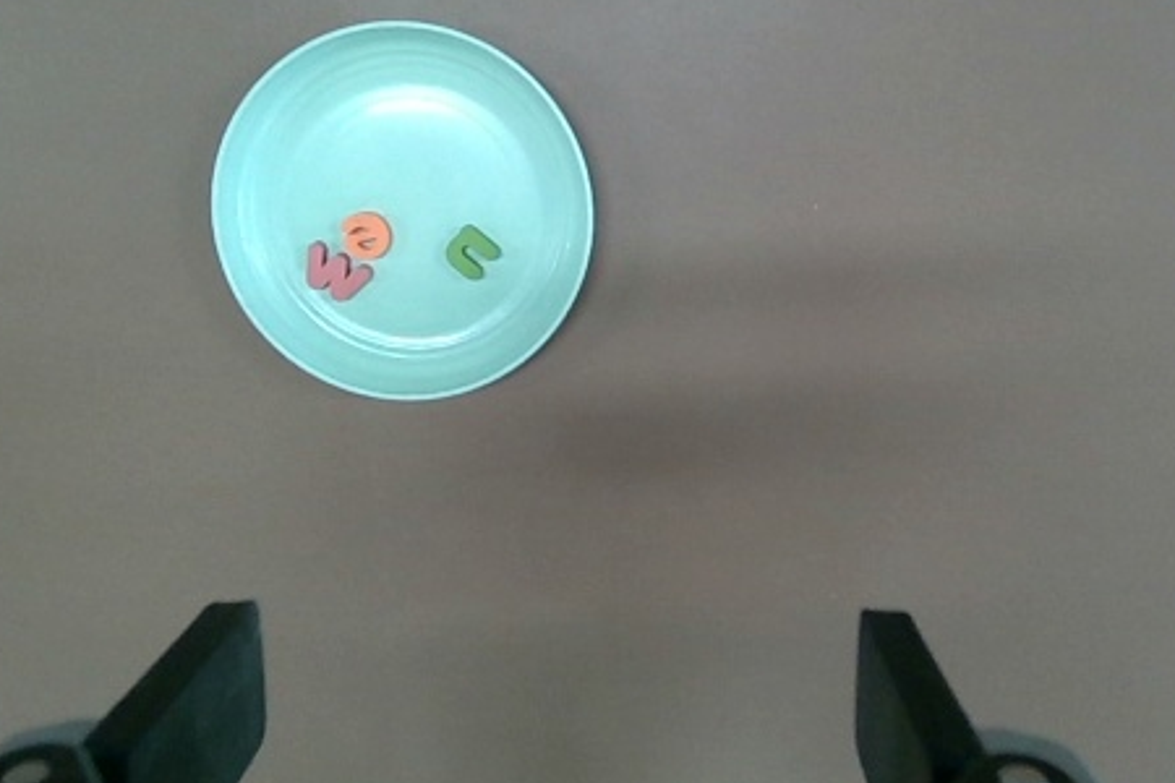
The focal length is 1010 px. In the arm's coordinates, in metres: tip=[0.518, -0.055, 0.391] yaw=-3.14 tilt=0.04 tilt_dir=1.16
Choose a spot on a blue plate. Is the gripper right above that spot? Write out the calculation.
Blue plate: pixel (400, 181)
Going straight down, the gripper lands at: (621, 260)
Gap right in the picture ≈ -0.117 m
Gap up in the picture ≈ 0.045 m
Picture right, in the arm's axes = (cos(yaw), sin(yaw)) = (cos(-3.14), sin(-3.14)) = (-1.000, -0.002)
Picture up, in the arm's axes = (-sin(yaw), cos(yaw)) = (0.002, -1.000)
Move = gap right × picture right + gap up × picture up = -0.117 × (-1.000, -0.002) + 0.045 × (0.002, -1.000) = (0.117, -0.045) m
Target = tip + move = (0.518, -0.055) + (0.117, -0.045) = (0.635, -0.100) m
Distance to move = √(0.117² + (-0.045)²) = 0.125 m
Lined up (within 0.02 m)? 0.125 ≥ 0.02, so no
